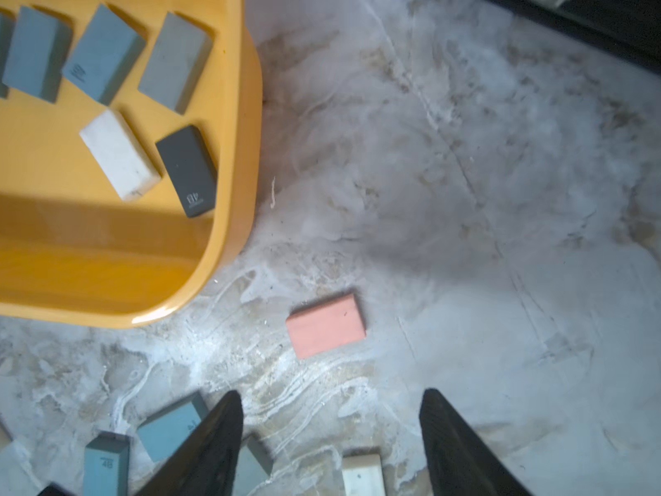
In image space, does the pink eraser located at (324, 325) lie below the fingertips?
nope
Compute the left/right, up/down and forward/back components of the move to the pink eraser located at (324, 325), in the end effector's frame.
left 0.6 cm, down 2.6 cm and forward 6.8 cm
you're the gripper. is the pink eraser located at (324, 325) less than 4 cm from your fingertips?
nope
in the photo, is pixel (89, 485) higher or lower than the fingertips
lower
